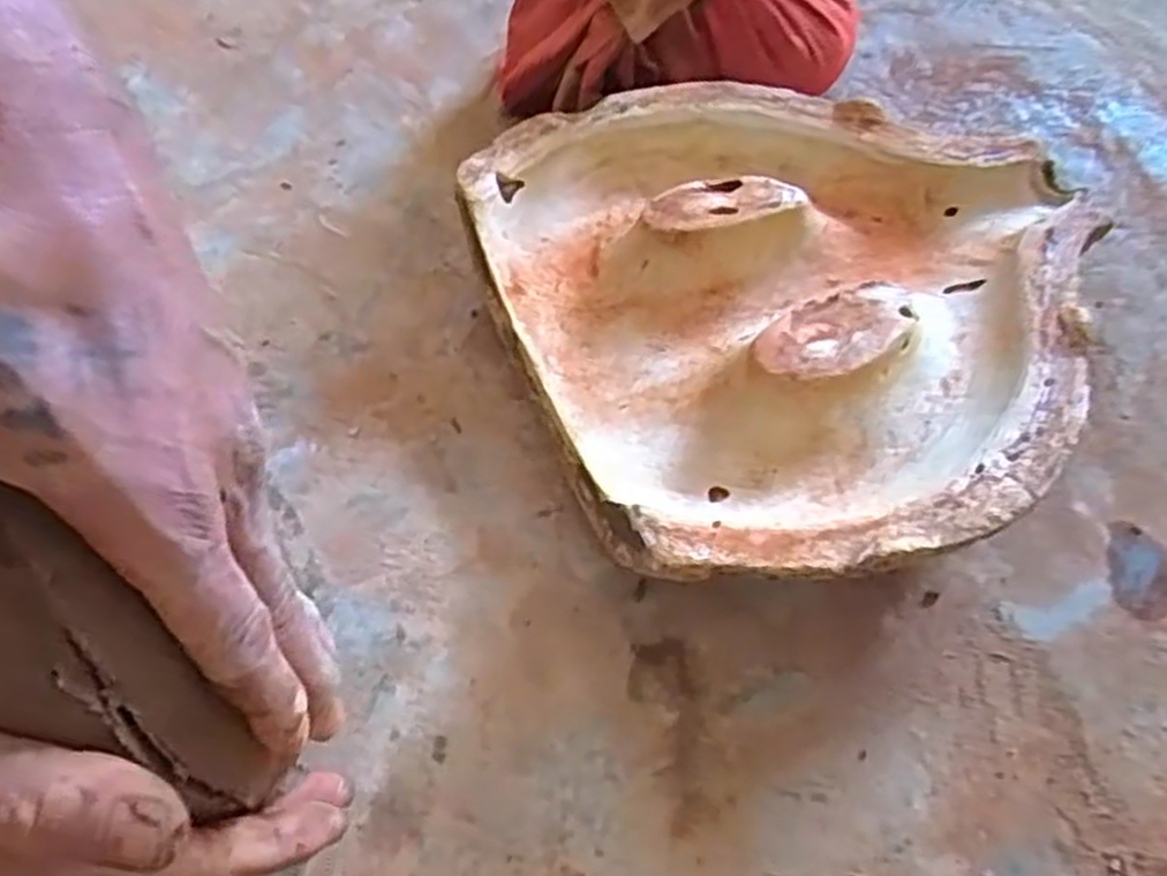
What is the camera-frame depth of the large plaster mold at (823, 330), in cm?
41.0
